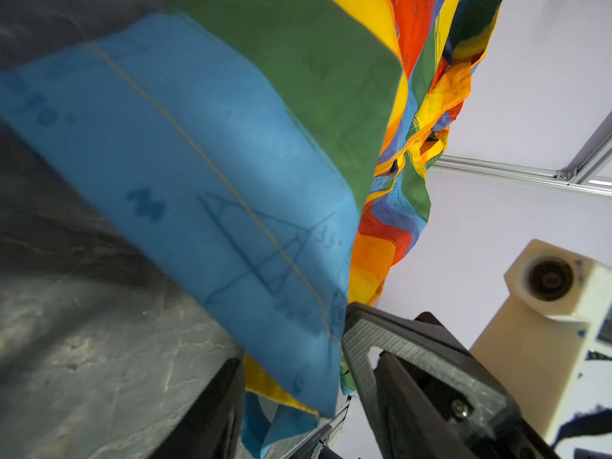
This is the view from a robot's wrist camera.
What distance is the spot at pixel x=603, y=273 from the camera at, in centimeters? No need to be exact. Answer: 11 cm
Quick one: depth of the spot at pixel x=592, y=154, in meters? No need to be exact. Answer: 0.63 m
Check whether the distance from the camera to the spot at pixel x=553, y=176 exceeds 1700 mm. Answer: no
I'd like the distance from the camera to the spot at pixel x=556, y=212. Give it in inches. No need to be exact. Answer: 28 in
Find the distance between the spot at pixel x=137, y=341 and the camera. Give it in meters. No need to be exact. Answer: 0.10 m
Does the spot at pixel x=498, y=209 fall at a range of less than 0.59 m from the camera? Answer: no
